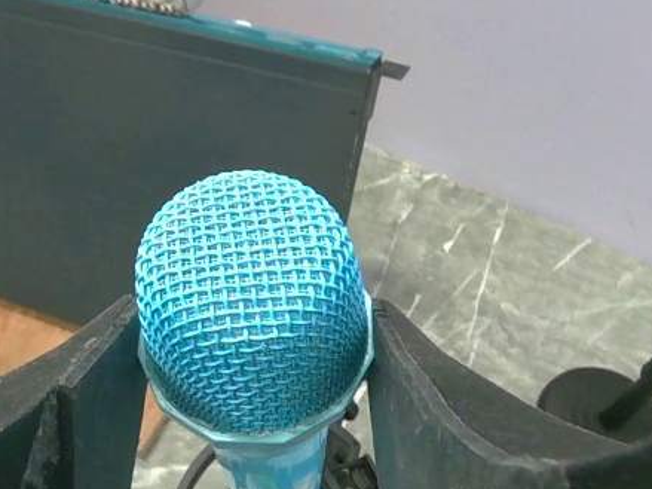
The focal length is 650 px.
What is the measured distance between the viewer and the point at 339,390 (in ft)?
0.402

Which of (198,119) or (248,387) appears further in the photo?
(198,119)

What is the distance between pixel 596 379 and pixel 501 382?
0.270 ft

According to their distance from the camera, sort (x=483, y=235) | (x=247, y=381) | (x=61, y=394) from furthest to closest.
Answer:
(x=483, y=235) > (x=247, y=381) > (x=61, y=394)

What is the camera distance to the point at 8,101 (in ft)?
1.623

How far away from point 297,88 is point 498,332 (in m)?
0.327

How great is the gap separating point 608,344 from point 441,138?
0.269 m

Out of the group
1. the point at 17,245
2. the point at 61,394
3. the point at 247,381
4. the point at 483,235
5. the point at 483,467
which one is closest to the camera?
the point at 483,467

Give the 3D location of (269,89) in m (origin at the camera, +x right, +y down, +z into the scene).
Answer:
(-0.041, -0.109, 0.450)

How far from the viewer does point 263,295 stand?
113mm

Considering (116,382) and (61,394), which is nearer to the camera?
(61,394)

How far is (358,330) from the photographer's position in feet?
0.403

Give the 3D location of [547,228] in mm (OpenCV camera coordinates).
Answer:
(237, -18, 711)

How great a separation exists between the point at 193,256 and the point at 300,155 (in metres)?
0.349

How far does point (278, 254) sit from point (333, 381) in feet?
0.085

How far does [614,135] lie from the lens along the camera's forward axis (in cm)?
61.5

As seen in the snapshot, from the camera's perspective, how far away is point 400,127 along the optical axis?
2.432 feet

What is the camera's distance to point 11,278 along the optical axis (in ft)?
1.901

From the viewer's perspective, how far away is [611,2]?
534 mm

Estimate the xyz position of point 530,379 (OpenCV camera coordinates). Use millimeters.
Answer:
(186, 124, 607)

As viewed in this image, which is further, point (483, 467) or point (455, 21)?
point (455, 21)

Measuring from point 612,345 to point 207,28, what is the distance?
471mm

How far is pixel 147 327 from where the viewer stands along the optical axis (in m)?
0.120
